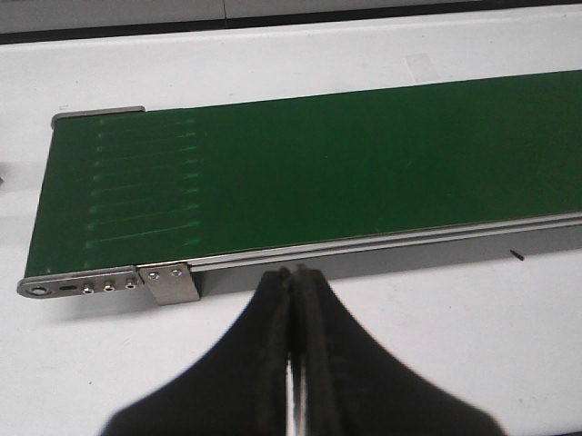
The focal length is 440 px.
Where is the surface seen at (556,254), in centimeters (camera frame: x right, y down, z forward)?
(23.3, 5.0, 39.7)

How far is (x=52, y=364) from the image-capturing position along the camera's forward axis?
13.45 inches

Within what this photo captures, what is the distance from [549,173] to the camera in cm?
35.8

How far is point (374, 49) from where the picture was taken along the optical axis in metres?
0.549

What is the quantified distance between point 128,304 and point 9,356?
0.304ft

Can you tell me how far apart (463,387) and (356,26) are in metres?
0.433

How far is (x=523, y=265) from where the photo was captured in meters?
0.391

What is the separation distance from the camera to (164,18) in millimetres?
551

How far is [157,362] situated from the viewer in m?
0.343

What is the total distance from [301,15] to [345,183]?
0.316 m

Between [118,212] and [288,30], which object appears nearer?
[118,212]

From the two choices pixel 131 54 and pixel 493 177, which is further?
pixel 131 54

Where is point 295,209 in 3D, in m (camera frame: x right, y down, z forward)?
(0.003, 0.009, 0.338)

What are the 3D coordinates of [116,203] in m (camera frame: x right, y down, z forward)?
(-0.132, 0.005, 0.339)

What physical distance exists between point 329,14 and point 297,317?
543 mm

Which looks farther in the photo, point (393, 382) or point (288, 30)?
point (288, 30)

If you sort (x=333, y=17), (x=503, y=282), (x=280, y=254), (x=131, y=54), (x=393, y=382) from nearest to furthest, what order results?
(x=393, y=382) < (x=280, y=254) < (x=503, y=282) < (x=131, y=54) < (x=333, y=17)

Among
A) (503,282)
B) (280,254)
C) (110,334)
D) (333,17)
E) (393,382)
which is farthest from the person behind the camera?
(333,17)

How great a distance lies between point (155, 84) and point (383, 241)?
1.074ft

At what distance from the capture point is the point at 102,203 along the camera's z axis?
1.112 ft

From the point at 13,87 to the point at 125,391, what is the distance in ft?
1.214

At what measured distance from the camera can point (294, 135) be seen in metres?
0.379

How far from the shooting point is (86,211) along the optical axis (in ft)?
1.099
